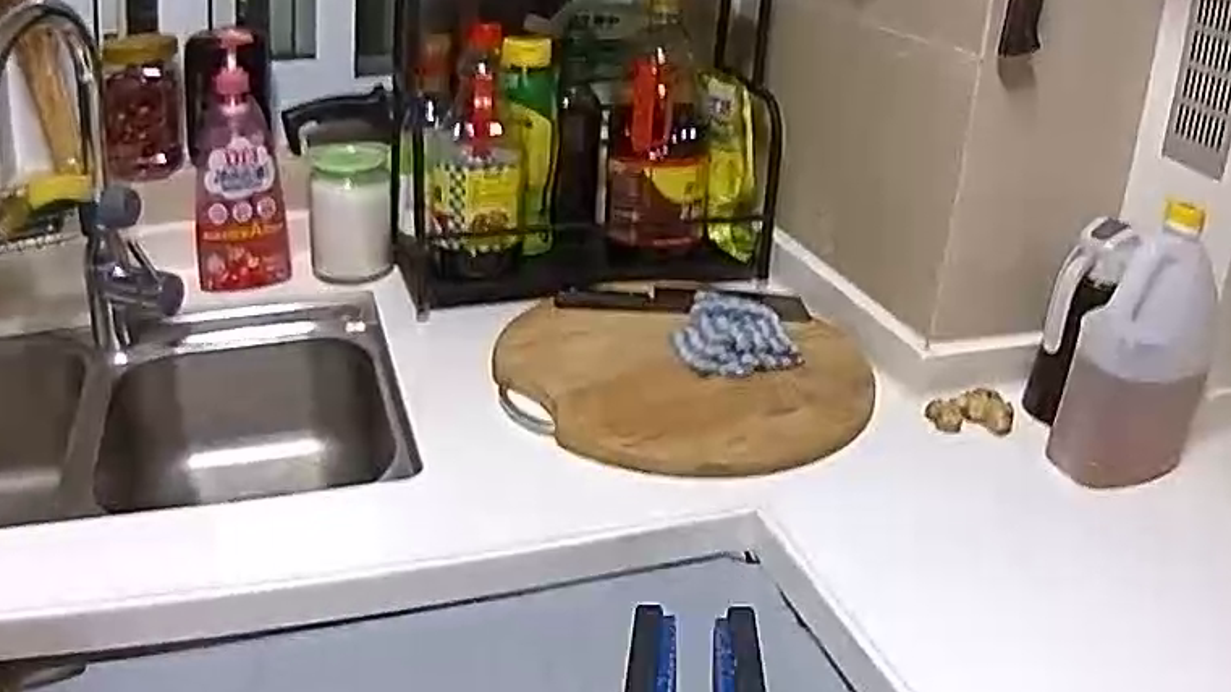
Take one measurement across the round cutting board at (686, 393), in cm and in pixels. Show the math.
Physical size ≈ 33.0 cm
Opposite edges: (495, 380), (871, 407)
Size in the image = √((871 - 495)² + (407 - 380)²) = 377 px
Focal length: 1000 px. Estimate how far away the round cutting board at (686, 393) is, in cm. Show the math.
Depth = focal length · physical size / size in the image = 1000 · 33.0 / 377 = 87.5 cm
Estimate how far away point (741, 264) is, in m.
1.111
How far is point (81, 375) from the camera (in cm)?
88.8
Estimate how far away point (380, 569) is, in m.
0.640
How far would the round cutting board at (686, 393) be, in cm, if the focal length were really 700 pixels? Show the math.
Depth = focal length · physical size / size in the image = 700 · 33.0 / 377 = 61.3 cm
